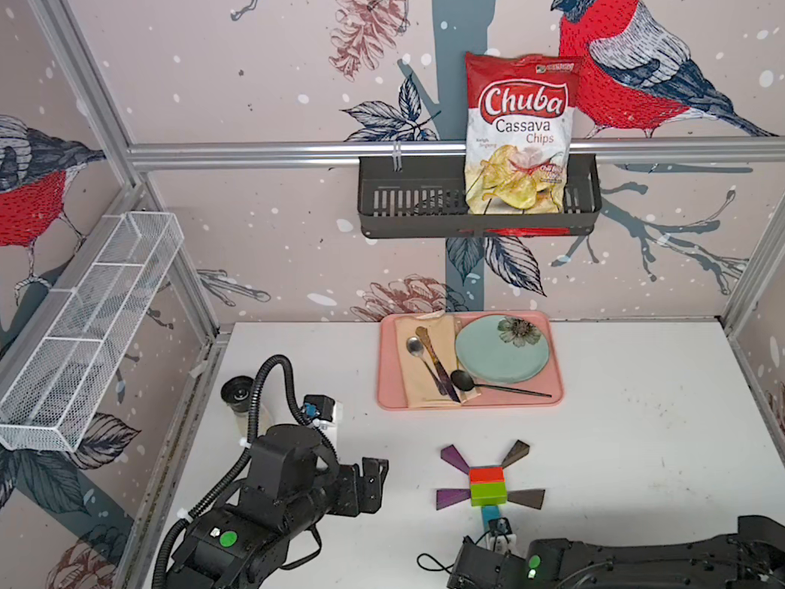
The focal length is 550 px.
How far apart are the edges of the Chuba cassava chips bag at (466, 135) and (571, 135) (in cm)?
16.6
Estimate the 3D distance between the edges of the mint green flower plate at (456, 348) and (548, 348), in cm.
19.6
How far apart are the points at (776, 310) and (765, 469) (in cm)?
37.9
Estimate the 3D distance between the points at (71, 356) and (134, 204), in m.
0.32
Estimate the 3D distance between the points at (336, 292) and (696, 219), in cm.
75.9
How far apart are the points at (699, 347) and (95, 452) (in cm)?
118.4
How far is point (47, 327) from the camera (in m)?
0.73
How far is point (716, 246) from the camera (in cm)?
112.4
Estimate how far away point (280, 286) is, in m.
1.21
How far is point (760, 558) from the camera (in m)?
0.50
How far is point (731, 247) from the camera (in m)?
1.12
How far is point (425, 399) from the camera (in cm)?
107.9
